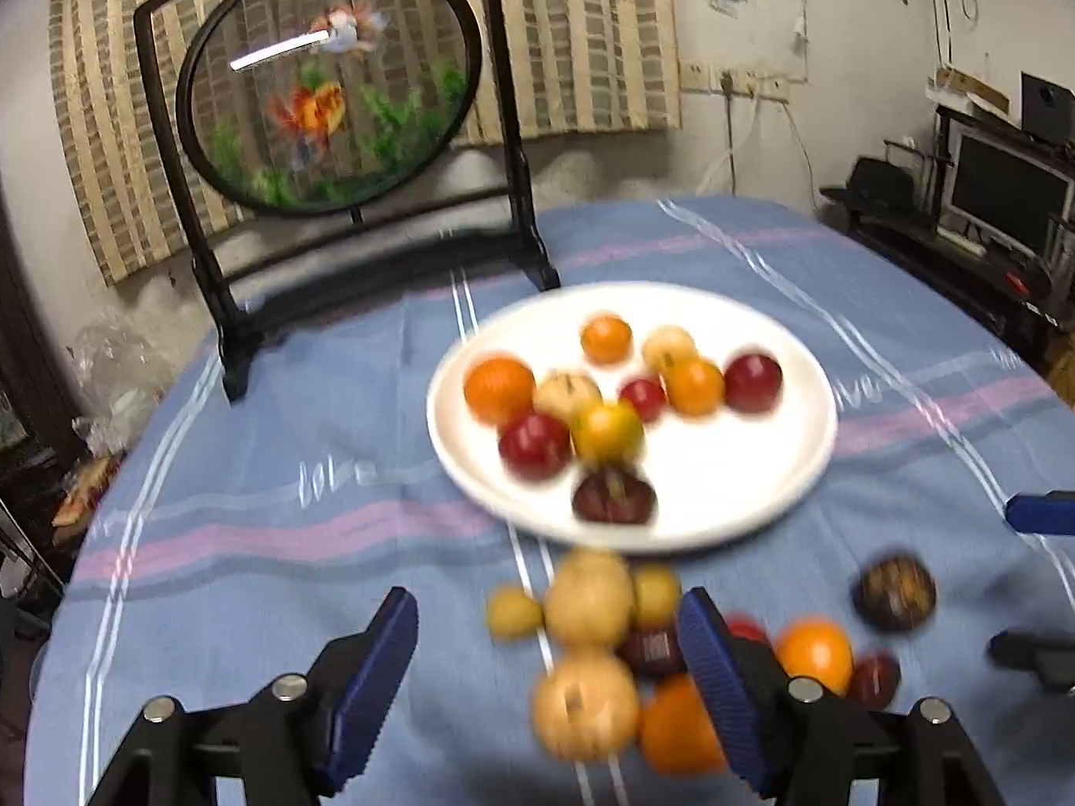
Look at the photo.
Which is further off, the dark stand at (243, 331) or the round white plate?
The dark stand.
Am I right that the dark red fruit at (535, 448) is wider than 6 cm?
No.
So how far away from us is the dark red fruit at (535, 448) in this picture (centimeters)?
24.7 cm.
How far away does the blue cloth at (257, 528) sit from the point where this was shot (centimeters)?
26.8 cm.
